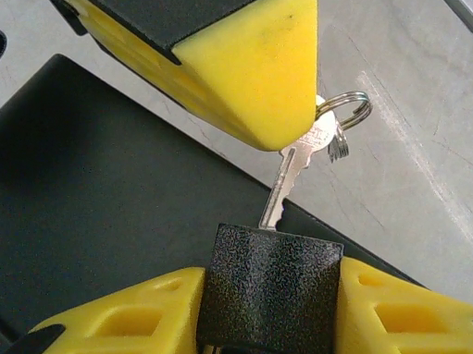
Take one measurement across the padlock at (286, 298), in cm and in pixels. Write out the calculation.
Real size ≈ 3.0 cm
Edges: (204, 286), (335, 306)
Size in pixels = √((335 − 204)² + (306 − 286)²) = 133 px
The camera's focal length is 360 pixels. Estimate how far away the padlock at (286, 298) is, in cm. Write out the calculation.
Distance from the camera = focal length × real size / size in pixels = 360 × 3.0 / 133 = 8.1 cm
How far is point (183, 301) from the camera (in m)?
0.071
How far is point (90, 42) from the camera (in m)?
0.337
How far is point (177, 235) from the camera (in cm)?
10.4
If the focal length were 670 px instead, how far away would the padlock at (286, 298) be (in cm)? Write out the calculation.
Distance from the camera = focal length × real size / size in pixels = 670 × 3.0 / 133 = 15.1 cm
